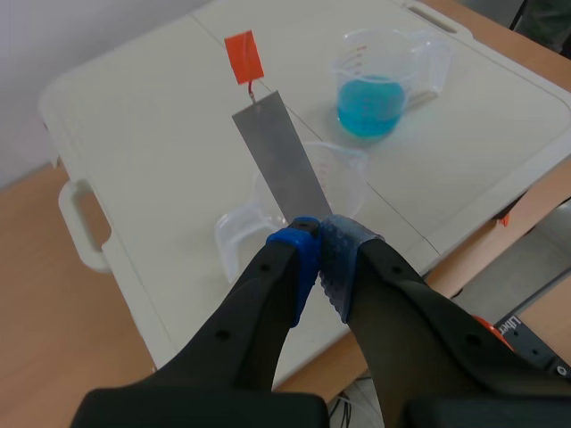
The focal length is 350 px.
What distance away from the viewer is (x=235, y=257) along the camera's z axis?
1.005 ft

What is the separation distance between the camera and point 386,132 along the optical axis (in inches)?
16.03

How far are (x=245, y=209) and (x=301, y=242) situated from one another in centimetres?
17.8

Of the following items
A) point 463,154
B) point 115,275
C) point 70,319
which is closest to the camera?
point 115,275

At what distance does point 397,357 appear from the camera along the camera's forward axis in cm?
8.3

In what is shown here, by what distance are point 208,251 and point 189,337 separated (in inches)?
3.38

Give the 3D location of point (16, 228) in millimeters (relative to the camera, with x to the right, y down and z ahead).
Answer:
(-523, 16, 667)

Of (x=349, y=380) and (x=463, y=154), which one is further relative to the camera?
(x=349, y=380)

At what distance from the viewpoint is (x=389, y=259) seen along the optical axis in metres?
0.098

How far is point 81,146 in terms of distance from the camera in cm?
43.8

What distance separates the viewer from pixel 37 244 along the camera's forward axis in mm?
646

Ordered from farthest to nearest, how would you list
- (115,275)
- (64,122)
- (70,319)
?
(70,319) → (64,122) → (115,275)

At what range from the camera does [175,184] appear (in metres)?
0.400

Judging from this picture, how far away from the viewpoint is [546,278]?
1.271m

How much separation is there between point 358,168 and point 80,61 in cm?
62.4

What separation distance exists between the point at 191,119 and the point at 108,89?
14.8cm

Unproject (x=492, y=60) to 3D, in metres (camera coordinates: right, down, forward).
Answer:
(0.264, -0.208, 0.450)

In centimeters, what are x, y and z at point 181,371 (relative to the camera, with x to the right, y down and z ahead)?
(-1.9, 2.6, 6.1)

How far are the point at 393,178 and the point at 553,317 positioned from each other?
34.6 cm

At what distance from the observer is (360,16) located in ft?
1.703

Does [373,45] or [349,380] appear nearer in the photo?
[373,45]

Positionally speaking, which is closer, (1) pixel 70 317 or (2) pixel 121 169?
(2) pixel 121 169

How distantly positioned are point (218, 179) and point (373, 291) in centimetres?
32.7
